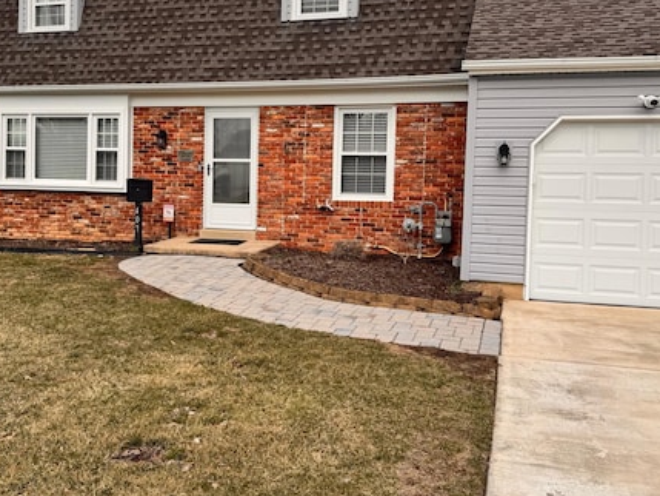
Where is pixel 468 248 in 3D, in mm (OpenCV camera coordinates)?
(1767, -2, 8270)

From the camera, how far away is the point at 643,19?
807 cm

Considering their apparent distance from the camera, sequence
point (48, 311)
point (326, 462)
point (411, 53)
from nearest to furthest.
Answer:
point (326, 462) < point (48, 311) < point (411, 53)

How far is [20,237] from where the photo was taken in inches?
461

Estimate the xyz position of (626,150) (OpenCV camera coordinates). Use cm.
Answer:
(350, -117, 768)

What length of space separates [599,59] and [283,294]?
4.63m

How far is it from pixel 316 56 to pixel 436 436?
7.71m

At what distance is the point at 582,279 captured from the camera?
7944 mm

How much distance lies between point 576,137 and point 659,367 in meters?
3.27

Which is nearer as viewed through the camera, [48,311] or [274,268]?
[48,311]

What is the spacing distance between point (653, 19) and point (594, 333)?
167 inches

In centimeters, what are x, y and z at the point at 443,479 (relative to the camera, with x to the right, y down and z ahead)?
(58, 120, 342)

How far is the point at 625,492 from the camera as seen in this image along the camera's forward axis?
3400 mm

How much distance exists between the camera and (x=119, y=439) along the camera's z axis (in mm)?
3634

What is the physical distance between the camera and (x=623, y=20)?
811 centimetres

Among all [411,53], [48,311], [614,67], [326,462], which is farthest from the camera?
[411,53]

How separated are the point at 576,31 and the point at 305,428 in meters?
6.50

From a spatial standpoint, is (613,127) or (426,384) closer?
(426,384)

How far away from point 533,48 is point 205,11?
6090mm

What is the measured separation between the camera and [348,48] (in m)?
10.2

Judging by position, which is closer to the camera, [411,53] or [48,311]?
[48,311]

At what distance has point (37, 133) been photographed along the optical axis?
11436mm

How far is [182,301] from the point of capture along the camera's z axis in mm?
6985
